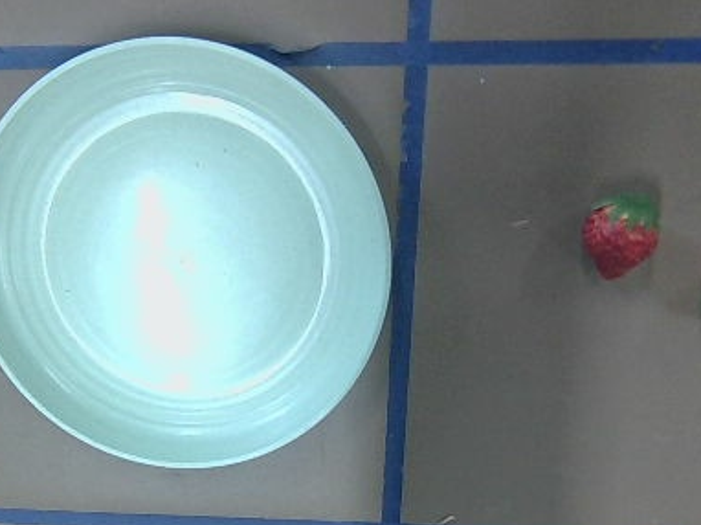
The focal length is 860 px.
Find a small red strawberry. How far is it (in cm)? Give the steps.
Position in the image: (619, 235)
Edges: (620, 195), (620, 274)
Size in pixels = 274 − 195 = 79 px
True size ≈ 3.4 cm
Distance from the camera = focal length × true size / size in pixels = 860 × 3.4 / 79 = 37.0 cm
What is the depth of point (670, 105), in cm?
37.2
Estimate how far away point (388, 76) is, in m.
0.38
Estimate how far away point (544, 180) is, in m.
0.39
